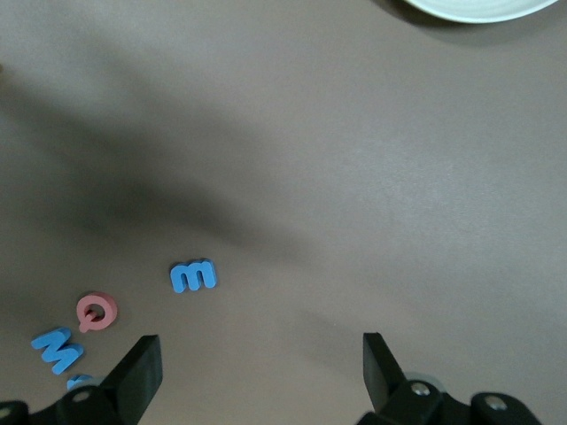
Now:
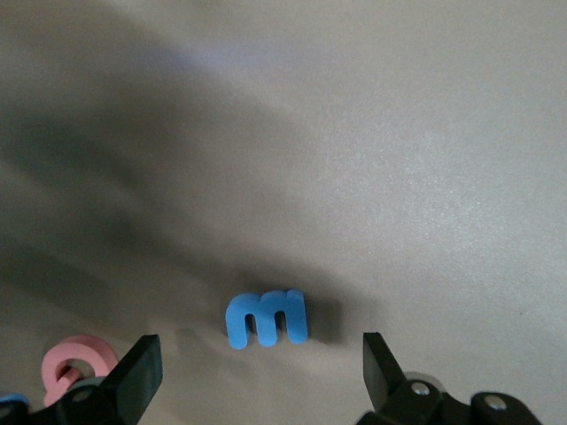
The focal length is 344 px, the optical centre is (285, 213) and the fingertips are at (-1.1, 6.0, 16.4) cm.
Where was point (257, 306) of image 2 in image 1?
[186, 269]
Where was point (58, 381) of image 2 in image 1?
[86, 316]
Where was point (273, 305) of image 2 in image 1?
[195, 268]
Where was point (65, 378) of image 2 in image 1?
[89, 315]
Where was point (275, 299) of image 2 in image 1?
[196, 264]
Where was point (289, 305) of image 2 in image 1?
[203, 267]
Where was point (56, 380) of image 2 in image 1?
[85, 316]
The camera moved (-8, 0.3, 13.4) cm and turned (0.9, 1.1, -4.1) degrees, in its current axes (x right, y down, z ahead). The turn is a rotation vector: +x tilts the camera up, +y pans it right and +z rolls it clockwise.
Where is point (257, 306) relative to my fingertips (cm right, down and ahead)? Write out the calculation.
Match in image 1: (186, 269)
Lens distortion: small
Without the rotation = (186, 269) rotated by (-0.9, -1.1, 4.1) degrees = (175, 267)
Disparity in x = 175 - 257 = -82 px
Pixels from centre = 175 - 285 = -110 px
Depth = (focal length * move right - pixels from centre * move ahead) / disparity = (344 * (-8) - (-110) * 13.4) / (-82) = (-2752 - (-1474)) / (-82) = -1278 / (-82) = 15.6 cm
Right of the camera = (x - centre x) * depth / focal length = (257 - 285) * 15.6 / 344 = -1.3 cm
Down from the camera = (y - centre y) * depth / focal length = (306 - 213) * 15.6 / 344 = 4.2 cm
From the fingertips = (right, down, depth) - fingertips = (-1.3, 4.2, 15.6) - (-1.1, 6.0, 16.4) = (-0.2, -1.8, -0.8) cm
Is that point where the fingertips would close? no
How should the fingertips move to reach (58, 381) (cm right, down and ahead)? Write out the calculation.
Match in image 1: (86, 316)
Lens distortion: small
Without the rotation = (86, 316) rotated by (-0.9, -1.1, 4.1) degrees = (69, 308)
Disparity in y = 308 - 381 = -73 px
Pixels from centre = 308 - 213 = 95 px
Depth = (focal length * move down - pixels from centre * move ahead) / disparity = (344 * 0.3 - 95 * 13.4) / (-73) = (103.2 - 1273) / (-73) = -1169.8 / (-73) = 16.0 cm
Right of the camera ~ -10.7 cm
Down from the camera ~ 7.9 cm
From the fingertips = (right, down, depth) - fingertips = (-10.7, 7.9, 16.0) - (-1.1, 6.0, 16.4) = (-9.6, 1.9, -0.4) cm
Is that point where the fingertips would close? no
